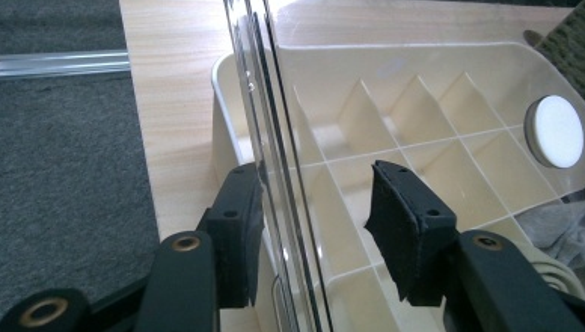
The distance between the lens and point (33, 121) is 86.0 centimetres.
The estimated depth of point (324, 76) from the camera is 22.6 centimetres.
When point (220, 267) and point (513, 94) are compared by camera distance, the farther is point (513, 94).
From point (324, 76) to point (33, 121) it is 95.9 centimetres.
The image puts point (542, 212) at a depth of 22.5 centimetres.
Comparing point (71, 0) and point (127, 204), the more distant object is point (71, 0).
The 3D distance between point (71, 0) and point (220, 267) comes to 139.8 centimetres.
